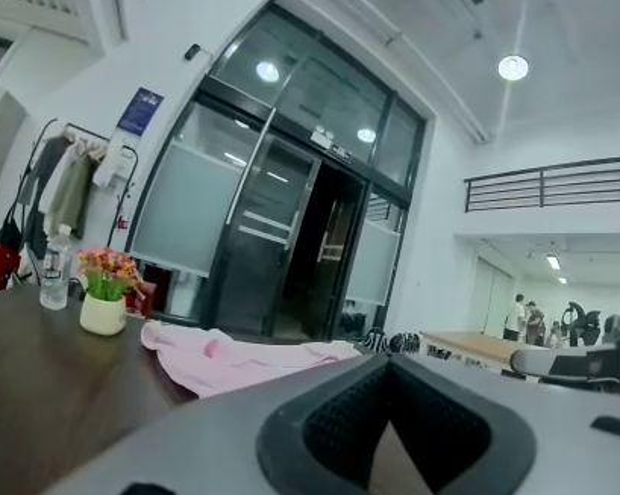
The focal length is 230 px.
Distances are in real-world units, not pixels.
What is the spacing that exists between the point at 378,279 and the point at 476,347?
2.37m

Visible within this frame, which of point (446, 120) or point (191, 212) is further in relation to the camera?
point (446, 120)

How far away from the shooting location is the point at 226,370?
1.635 ft

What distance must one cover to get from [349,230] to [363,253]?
0.43 meters

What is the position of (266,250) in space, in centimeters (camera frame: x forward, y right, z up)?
(280.3, -52.0, -3.6)

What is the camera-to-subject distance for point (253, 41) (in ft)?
8.69

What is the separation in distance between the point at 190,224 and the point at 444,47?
477.0cm

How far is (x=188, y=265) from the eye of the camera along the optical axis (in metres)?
2.52

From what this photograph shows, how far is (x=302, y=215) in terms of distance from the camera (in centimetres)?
294.9

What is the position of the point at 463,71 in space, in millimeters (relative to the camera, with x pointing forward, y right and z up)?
(2958, 2605, 3374)

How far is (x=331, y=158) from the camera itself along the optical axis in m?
3.06

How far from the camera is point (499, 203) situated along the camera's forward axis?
3.23 m

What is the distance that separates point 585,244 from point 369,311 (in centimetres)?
420.2

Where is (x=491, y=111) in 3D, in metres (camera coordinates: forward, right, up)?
(3.318, 3.593, 2.953)

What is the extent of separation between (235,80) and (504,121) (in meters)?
5.17

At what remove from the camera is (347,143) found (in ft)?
10.78

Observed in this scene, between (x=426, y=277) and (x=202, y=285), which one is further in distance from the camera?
(x=426, y=277)

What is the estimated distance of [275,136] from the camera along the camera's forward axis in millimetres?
2782

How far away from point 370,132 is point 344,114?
53.7cm

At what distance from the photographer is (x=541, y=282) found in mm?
4153
